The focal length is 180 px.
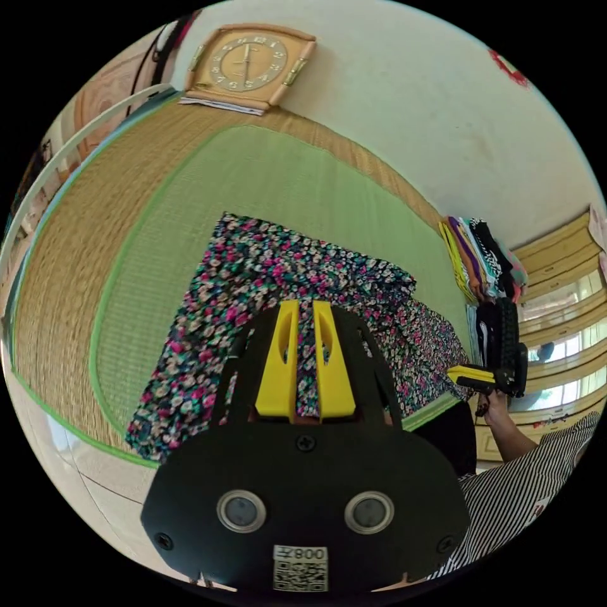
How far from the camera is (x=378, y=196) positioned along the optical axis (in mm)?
442

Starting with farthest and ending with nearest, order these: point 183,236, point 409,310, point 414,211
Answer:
point 414,211, point 409,310, point 183,236

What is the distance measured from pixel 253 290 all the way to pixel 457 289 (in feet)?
2.63

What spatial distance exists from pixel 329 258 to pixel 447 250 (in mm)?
735

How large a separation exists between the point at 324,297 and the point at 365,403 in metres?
0.21

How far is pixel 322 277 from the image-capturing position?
0.26m

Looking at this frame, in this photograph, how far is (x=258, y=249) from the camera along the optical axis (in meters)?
0.23

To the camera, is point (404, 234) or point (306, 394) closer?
point (306, 394)

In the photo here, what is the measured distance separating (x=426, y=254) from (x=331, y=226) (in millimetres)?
398

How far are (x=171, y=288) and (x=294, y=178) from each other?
0.31 metres

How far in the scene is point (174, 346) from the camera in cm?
16.0

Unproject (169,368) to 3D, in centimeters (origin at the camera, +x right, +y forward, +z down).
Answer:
(-14.6, 15.2, 6.4)

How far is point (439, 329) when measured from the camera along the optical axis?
39.5cm

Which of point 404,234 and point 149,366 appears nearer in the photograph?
point 149,366

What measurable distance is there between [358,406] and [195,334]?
181 mm

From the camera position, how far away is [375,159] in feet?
1.76

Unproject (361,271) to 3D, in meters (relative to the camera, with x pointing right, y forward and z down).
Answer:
(0.095, 0.285, -0.062)

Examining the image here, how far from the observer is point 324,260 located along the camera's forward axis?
0.891 ft

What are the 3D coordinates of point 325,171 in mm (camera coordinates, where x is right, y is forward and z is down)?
(51, 362, -338)

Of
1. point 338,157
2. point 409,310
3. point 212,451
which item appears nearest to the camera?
point 212,451

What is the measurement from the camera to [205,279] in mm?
192

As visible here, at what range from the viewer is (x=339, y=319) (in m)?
0.10

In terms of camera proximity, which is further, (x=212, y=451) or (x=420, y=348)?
(x=420, y=348)
